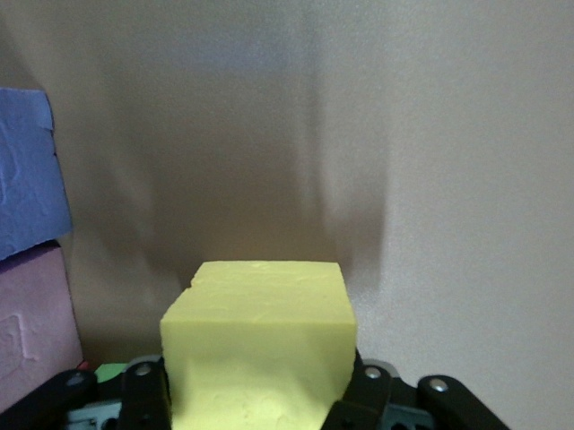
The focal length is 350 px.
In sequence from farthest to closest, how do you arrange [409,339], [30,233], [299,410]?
1. [409,339]
2. [30,233]
3. [299,410]

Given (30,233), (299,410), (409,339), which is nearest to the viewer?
(299,410)

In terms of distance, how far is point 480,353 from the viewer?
171mm

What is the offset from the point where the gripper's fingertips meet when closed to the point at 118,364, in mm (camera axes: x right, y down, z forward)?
(-78, 13, 14)

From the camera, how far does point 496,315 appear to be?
0.545 ft

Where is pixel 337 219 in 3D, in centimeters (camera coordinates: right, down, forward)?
(2.2, 0.0, 15.7)

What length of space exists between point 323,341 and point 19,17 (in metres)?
0.172

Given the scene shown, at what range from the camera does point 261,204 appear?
156mm

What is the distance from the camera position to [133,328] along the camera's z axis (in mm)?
173

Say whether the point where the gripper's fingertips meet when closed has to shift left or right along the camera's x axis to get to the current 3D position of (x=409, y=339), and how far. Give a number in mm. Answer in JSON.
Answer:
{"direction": "right", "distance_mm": 69}

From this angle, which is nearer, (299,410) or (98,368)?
(299,410)

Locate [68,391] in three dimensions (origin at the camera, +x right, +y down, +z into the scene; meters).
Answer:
(-0.065, 0.050, 0.101)

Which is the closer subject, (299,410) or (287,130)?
(299,410)

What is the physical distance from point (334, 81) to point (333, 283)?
8.2 centimetres

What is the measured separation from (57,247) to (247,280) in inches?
3.75

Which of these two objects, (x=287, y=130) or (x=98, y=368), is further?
(x=98, y=368)

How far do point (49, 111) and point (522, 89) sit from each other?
19.9 cm

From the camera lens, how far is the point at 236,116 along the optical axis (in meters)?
0.147

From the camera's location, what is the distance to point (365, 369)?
4.60 inches

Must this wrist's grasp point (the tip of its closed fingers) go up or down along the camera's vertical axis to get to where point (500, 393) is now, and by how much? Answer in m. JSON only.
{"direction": "down", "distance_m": 0.028}

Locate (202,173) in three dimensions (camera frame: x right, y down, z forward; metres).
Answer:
(-0.039, -0.020, 0.153)

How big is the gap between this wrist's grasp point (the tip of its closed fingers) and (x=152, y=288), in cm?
6.3

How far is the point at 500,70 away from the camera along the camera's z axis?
140 mm

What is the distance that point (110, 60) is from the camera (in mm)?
143

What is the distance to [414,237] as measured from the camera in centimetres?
15.8

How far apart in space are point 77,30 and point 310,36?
0.095 meters

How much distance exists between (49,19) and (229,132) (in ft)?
0.275
